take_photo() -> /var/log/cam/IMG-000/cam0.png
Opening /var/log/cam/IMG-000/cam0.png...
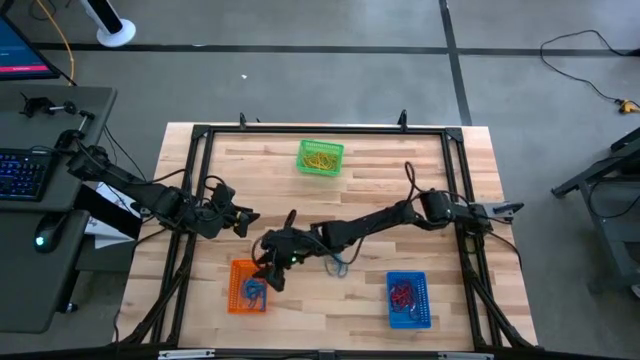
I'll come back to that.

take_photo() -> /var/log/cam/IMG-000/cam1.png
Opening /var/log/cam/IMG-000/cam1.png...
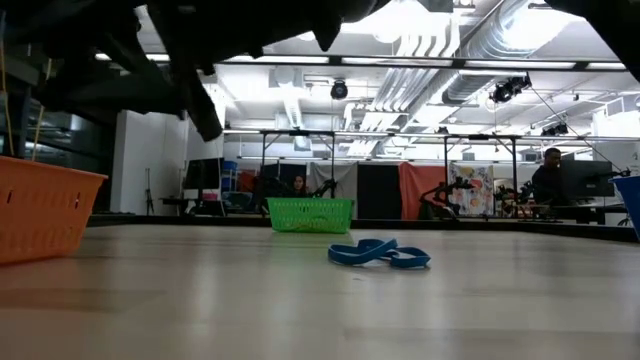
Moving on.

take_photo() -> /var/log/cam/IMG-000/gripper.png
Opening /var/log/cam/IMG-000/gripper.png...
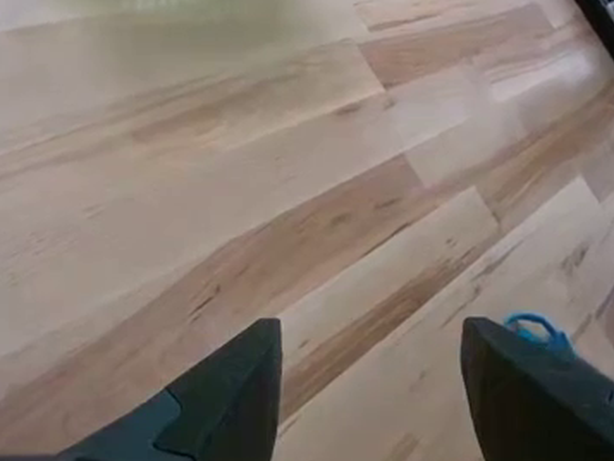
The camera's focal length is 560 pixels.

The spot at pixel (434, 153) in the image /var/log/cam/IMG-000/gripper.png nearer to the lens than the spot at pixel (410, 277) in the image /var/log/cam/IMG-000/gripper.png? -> No
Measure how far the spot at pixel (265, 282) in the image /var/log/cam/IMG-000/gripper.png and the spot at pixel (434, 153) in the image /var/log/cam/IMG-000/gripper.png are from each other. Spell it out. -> One hundred seventy-six millimetres
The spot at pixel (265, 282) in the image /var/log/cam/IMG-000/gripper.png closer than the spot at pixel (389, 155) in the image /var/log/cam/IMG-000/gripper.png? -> Yes
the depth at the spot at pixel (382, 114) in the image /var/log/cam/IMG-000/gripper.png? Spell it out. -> Three hundred eighty-three millimetres
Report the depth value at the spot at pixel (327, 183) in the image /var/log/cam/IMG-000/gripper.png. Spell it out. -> Three hundred thirty-three millimetres
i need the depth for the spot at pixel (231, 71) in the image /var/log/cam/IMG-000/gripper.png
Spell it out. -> Three hundred twenty-seven millimetres
